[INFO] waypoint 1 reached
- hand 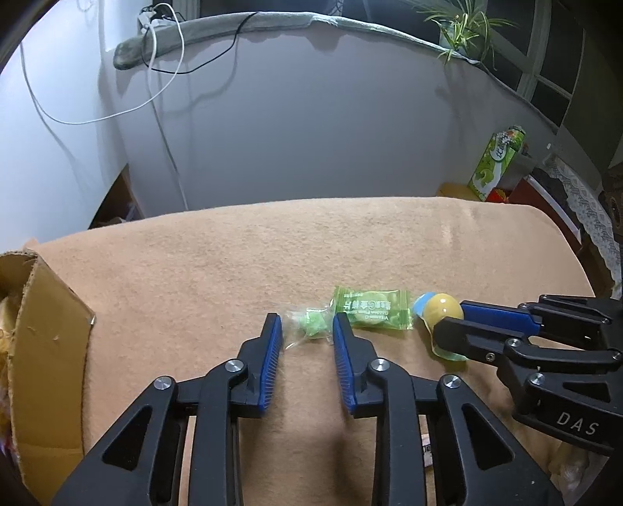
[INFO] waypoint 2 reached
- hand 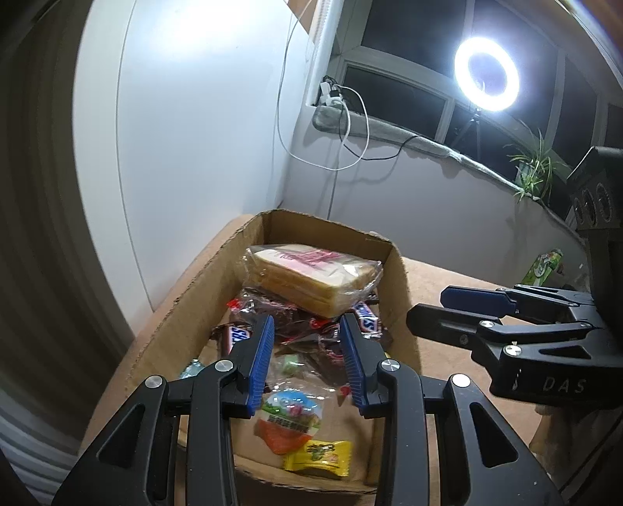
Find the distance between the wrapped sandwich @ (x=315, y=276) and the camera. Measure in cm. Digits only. 18.8
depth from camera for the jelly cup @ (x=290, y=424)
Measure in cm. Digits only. 12.7
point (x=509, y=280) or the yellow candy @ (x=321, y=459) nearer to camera yellow candy @ (x=321, y=459)
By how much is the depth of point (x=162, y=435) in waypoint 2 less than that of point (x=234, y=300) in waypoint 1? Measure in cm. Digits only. 8.6
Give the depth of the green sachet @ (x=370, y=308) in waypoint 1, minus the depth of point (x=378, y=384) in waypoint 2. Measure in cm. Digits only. 5.9
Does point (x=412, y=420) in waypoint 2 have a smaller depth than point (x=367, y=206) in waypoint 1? yes
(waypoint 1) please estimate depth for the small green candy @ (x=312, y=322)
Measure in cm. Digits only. 12.4
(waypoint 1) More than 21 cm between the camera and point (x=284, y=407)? no
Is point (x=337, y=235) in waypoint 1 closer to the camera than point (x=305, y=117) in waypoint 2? yes
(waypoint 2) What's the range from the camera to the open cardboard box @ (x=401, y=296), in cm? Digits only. 21.1
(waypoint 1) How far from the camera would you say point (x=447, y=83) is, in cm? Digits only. 41.2
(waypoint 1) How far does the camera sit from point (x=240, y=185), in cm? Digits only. 59.5
